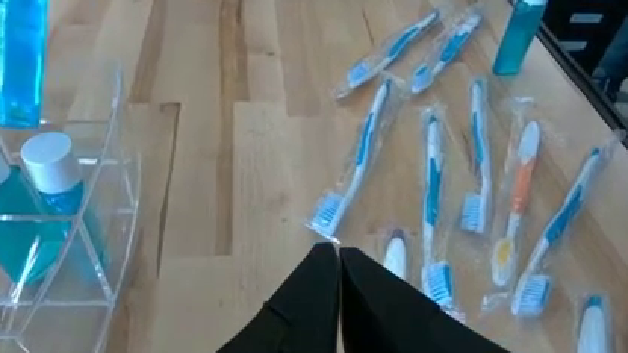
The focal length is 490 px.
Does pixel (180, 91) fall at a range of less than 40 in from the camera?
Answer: Yes.
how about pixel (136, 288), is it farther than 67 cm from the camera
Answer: No.
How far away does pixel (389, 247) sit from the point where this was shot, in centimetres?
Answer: Around 31.2 cm.
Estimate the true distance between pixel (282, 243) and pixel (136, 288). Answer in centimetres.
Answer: Around 9.2 cm.
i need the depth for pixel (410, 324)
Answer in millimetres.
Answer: Around 69 mm.
